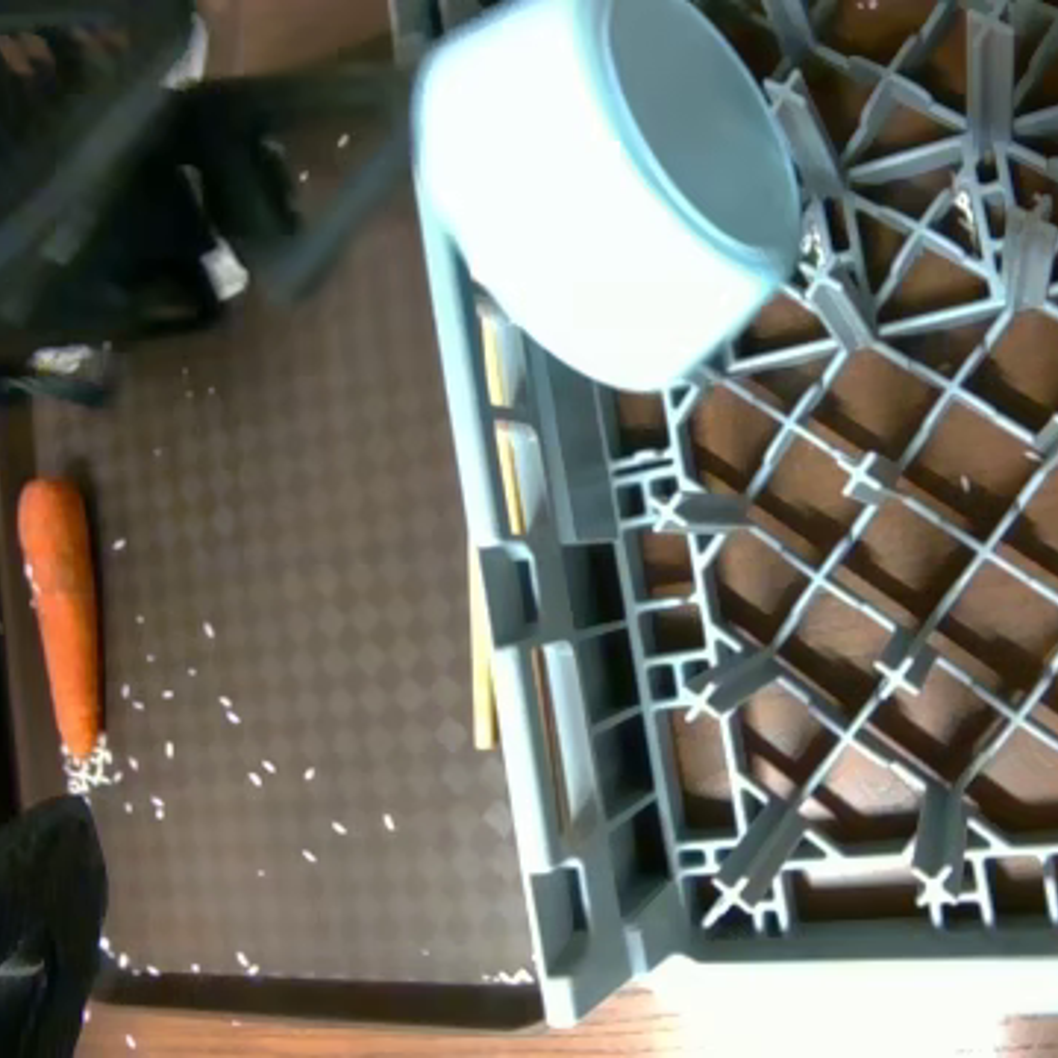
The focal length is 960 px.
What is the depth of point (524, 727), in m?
0.275
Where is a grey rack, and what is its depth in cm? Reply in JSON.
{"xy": [656, 886], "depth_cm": 33.3}
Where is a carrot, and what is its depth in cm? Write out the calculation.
Location: (54, 533)
Endpoints: (45, 481), (90, 754)
Size in pixels = √((90 − 45)² + (754 − 481)²) = 277 px
Actual size ≈ 13.3 cm
Distance from the camera = focal length × actual size / size in pixels = 960 × 13.3 / 277 = 46.1 cm
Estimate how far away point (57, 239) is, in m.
0.186
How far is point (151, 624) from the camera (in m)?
0.453
